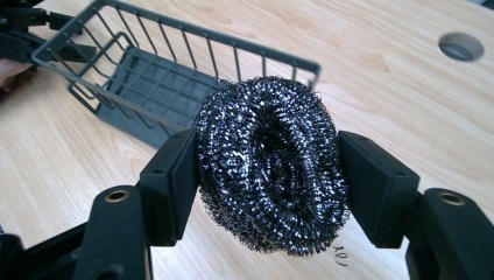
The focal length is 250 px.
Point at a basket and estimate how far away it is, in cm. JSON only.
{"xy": [160, 63], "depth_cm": 29.1}
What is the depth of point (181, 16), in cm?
37.6
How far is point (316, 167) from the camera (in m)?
0.08
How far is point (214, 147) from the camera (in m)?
0.09
